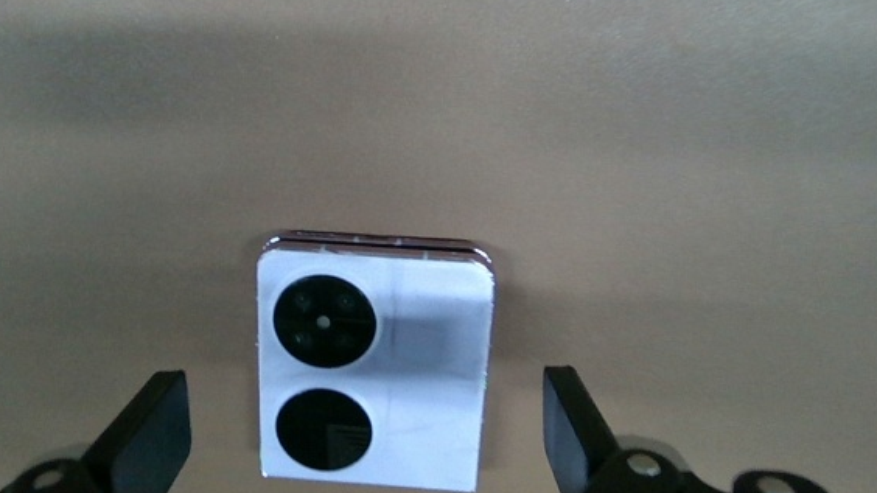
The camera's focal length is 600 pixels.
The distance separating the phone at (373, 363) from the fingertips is two centimetres.
